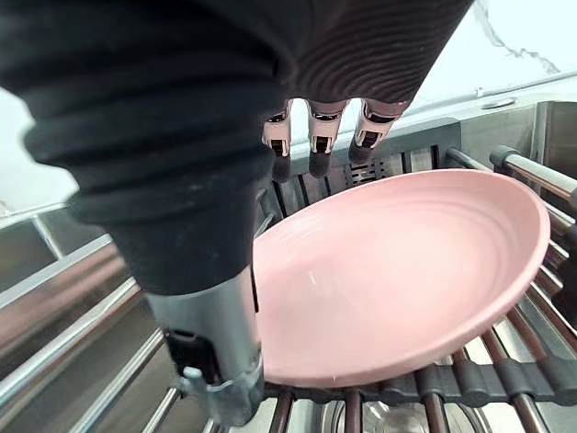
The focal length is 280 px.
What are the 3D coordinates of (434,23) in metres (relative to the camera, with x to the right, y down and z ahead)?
(0.033, -0.044, 0.065)

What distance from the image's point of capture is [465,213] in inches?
7.14

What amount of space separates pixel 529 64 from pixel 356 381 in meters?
0.51

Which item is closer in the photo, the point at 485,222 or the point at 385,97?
the point at 385,97

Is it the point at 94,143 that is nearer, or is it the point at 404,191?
the point at 94,143

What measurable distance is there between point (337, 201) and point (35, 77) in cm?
24.6

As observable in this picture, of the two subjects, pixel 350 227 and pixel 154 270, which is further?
pixel 350 227

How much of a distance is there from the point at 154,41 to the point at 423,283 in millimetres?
164

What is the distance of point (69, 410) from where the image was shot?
5.05 inches

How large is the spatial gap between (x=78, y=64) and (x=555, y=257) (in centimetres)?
20.3

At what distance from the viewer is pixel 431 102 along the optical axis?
0.44 m

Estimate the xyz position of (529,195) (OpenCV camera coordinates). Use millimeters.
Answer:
(115, -10, 135)

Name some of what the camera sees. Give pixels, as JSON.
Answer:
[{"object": "sink rack", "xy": [512, 378]}]

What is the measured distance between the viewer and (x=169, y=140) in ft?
0.15

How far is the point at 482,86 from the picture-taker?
1.365ft

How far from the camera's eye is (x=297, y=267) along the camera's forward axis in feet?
0.73

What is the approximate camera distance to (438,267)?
0.532 ft

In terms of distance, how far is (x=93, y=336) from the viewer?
0.15m
